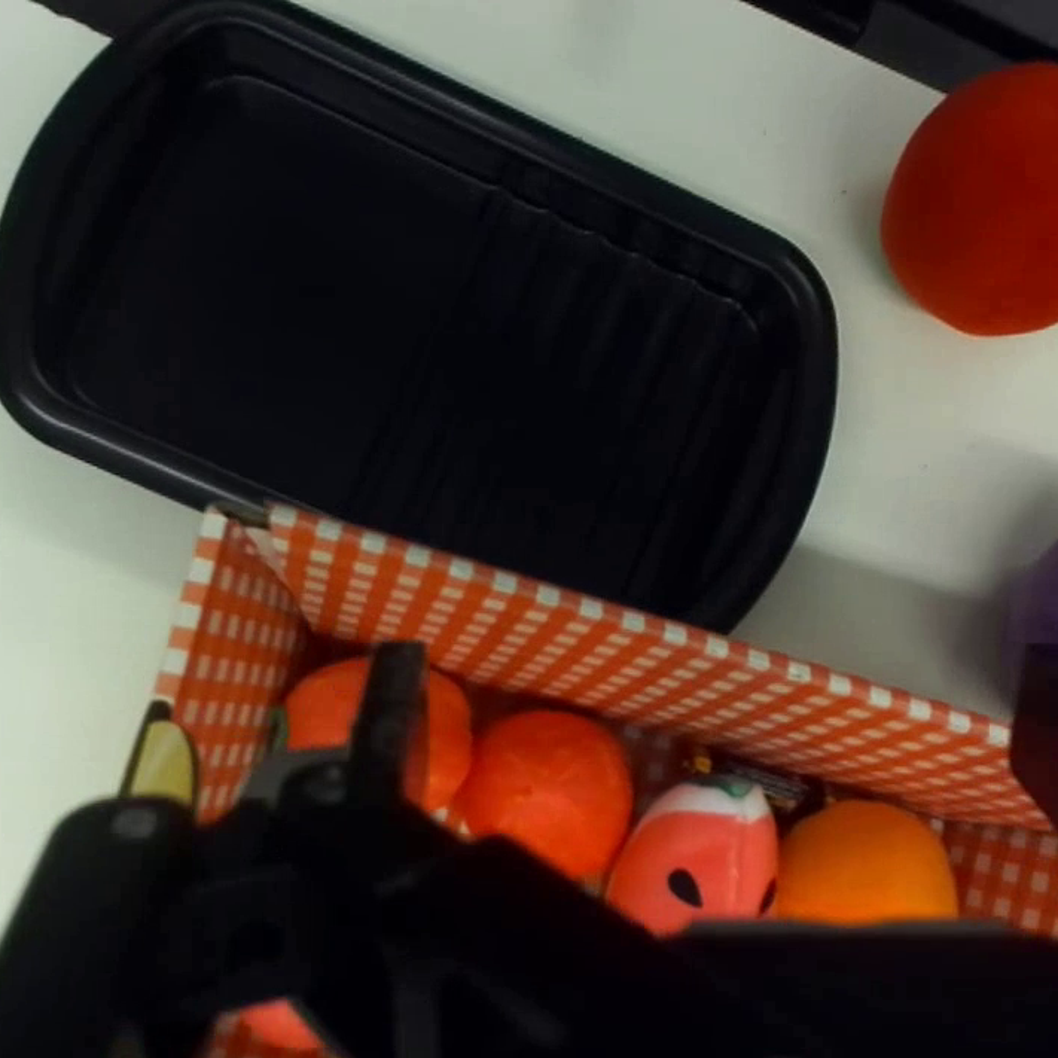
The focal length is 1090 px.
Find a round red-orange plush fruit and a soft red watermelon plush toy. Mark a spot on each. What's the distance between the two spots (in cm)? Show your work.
Round red-orange plush fruit: at (549, 787), depth ≈ 30.0 cm
Soft red watermelon plush toy: at (701, 850), depth ≈ 29.5 cm
Offset in the image plane ≈ 4.4 cm
Depth offset = 30.0 - 29.5 = 0.5 cm
Straight-line distance = sqrt(offset in the image plane^2 + depth offset^2) = sqrt(4.4^2 + 0.5^2) = 4.4 cm
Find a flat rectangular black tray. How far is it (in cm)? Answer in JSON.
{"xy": [292, 296], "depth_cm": 34.8}
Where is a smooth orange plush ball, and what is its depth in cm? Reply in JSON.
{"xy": [871, 868], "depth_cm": 31.5}
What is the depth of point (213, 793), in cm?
27.9
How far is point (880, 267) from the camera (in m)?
0.380
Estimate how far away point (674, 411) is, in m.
0.360
